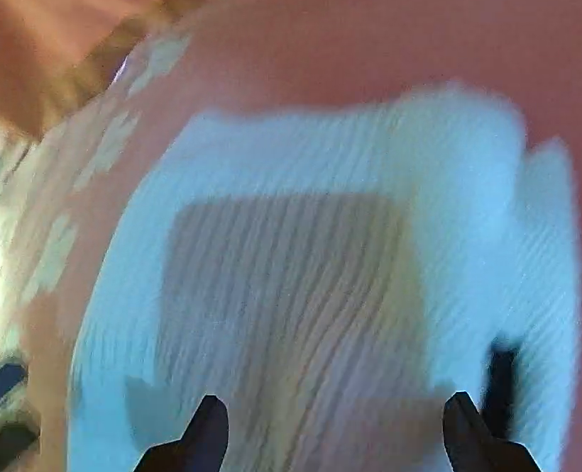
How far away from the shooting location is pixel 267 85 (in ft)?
1.225

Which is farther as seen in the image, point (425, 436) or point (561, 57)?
point (561, 57)

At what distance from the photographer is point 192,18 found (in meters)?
0.536

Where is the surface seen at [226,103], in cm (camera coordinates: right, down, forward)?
(-6.1, -12.5, 39.5)

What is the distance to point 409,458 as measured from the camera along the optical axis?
0.123 metres

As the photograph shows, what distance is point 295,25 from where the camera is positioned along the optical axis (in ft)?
1.324

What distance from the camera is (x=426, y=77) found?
285 millimetres

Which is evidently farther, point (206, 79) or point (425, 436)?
point (206, 79)

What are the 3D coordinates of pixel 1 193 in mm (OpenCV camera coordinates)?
(-556, -101, 712)

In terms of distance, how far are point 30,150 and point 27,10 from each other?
0.295 meters

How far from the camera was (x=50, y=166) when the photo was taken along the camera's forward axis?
0.600 meters

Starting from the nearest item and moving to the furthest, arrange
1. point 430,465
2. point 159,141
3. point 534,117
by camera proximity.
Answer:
point 430,465 → point 534,117 → point 159,141

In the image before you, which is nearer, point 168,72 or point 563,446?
point 563,446

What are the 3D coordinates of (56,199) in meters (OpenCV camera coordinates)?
(-0.315, -0.057, 0.531)

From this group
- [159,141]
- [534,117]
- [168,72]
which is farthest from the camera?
[168,72]

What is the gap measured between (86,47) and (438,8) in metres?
0.473

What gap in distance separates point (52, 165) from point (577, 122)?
652 millimetres

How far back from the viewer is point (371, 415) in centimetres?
13.0

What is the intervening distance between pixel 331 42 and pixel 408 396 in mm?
319

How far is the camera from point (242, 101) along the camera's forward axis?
381 millimetres

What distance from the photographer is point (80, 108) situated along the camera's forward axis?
0.628 metres

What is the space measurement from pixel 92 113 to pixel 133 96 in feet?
0.339

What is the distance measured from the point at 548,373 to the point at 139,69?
2.016ft
